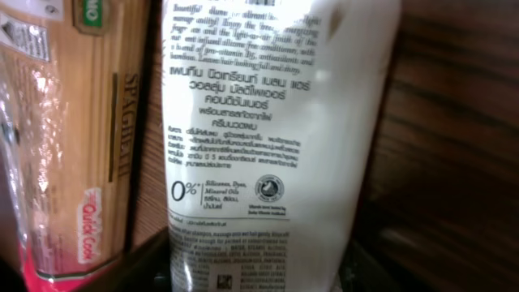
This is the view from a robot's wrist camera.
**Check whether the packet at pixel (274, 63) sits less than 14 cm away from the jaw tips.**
Yes.

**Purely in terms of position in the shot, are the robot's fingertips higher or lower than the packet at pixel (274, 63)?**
Lower.

